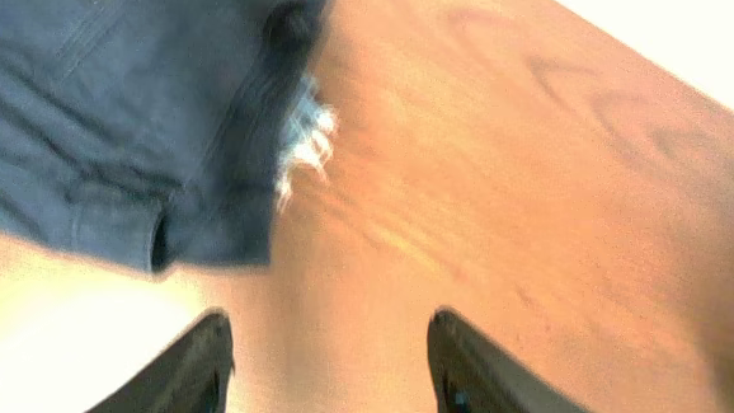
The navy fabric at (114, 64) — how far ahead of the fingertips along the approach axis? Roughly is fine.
196 millimetres
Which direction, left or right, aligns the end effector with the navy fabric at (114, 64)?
left
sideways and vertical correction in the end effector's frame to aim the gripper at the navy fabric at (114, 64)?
left: 137 millimetres and up: 26 millimetres
